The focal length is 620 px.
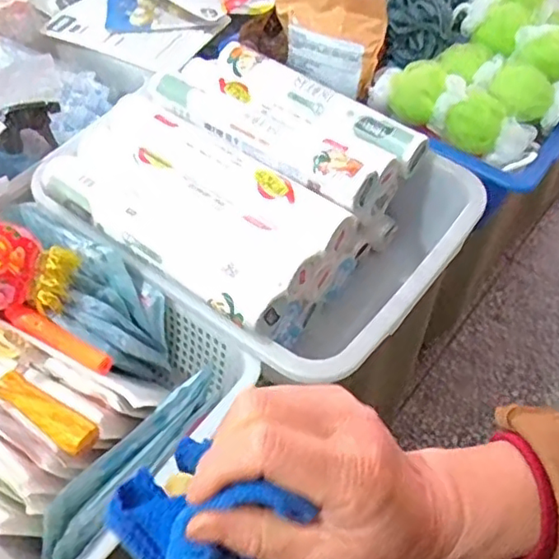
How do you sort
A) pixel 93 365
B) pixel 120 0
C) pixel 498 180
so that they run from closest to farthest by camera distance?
pixel 93 365
pixel 498 180
pixel 120 0

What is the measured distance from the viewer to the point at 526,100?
2.548ft

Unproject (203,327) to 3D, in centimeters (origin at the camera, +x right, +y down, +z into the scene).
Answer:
(-7.8, 4.9, 64.1)

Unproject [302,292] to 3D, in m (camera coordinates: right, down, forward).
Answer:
(0.023, 0.013, 0.620)

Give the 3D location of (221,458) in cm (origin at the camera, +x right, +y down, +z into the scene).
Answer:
(-2.3, 7.1, 24.3)

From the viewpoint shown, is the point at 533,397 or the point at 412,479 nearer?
the point at 412,479

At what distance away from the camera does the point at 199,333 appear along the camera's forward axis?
25.75 inches

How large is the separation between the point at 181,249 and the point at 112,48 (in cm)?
49.3

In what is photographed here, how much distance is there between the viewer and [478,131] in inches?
30.65

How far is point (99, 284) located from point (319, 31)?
449 millimetres

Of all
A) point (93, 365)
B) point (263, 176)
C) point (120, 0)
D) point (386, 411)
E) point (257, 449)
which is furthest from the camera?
point (386, 411)

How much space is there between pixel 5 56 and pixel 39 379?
49.9 cm

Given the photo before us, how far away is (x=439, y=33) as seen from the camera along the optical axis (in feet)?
2.829

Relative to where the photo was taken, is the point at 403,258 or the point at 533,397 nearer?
the point at 403,258

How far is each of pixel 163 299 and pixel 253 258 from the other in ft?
0.372

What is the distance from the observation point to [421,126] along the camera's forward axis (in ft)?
2.620

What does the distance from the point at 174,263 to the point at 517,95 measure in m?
0.479

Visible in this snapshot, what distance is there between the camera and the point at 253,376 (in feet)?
2.001

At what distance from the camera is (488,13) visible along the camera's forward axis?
0.841m

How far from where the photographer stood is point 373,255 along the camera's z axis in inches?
32.68

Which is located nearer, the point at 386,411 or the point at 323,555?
the point at 323,555

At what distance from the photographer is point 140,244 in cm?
61.8

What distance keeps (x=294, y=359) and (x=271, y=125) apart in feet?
0.939
